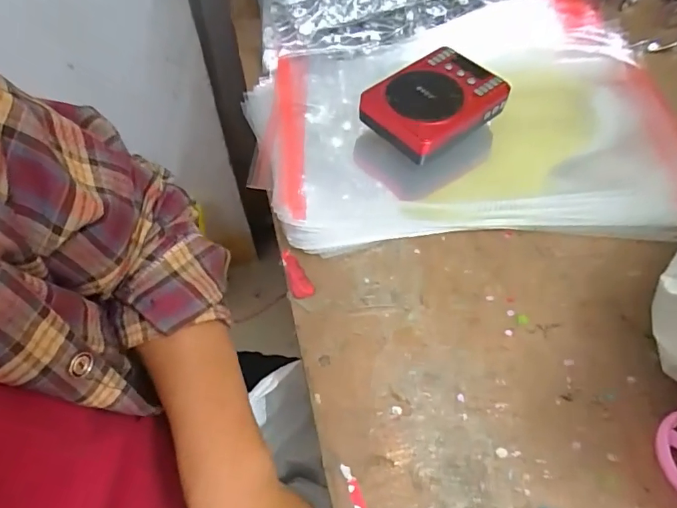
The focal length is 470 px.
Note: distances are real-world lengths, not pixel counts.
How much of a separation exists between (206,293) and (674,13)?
0.654m

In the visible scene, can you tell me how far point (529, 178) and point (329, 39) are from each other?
30.6 centimetres

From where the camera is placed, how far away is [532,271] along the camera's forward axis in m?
0.398

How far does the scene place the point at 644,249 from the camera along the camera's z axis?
414 millimetres

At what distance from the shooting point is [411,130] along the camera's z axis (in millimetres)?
424

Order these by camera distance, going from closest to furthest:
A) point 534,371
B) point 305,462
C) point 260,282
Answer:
point 534,371, point 305,462, point 260,282

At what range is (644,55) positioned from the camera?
0.559m

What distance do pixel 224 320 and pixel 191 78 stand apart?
574 millimetres

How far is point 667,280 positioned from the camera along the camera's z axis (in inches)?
12.72

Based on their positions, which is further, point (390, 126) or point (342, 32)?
point (342, 32)

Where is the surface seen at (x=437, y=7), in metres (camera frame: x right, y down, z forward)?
(0.114, -0.287, 0.551)

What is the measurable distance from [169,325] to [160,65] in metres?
0.609

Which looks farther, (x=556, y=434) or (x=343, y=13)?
(x=343, y=13)

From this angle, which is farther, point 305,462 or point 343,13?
point 343,13

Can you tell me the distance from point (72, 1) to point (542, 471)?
2.806 feet

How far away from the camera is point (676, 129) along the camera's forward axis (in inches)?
21.02

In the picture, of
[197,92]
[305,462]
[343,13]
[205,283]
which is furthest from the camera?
[197,92]

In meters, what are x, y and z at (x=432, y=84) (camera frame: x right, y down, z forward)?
(0.088, -0.160, 0.445)

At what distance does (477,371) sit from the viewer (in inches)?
13.74

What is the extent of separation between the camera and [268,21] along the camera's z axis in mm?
538

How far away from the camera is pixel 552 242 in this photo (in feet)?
1.358

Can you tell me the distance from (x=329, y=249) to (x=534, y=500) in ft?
0.744

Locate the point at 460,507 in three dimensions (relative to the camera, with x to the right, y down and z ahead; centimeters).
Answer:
(7.5, 15.9, 29.6)
